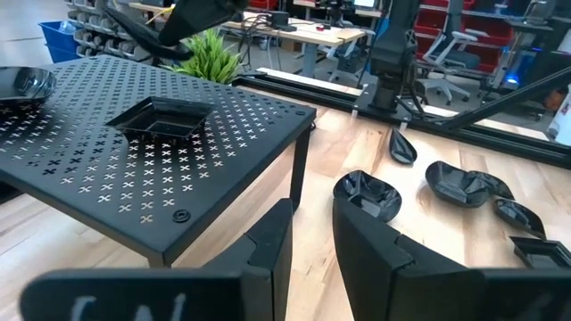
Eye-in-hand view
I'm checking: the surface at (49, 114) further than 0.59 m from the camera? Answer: nope
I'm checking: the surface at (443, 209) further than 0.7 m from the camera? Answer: nope
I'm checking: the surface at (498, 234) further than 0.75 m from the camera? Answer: nope
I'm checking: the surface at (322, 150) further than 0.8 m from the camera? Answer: nope
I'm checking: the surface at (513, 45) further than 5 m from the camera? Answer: nope
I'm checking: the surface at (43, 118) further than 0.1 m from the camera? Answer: yep
